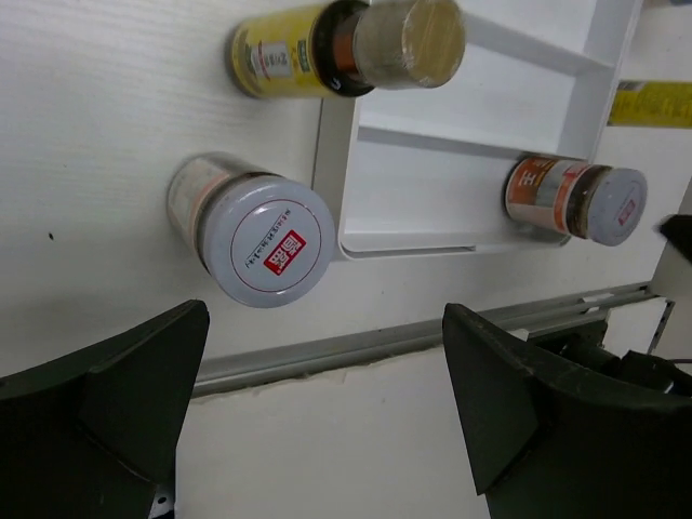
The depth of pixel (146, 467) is 0.106 m.
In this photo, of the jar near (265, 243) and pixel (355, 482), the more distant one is pixel (355, 482).
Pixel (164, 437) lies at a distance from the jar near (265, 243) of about 0.092 m.
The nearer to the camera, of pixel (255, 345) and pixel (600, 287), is pixel (255, 345).
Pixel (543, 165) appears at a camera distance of 0.365 m.
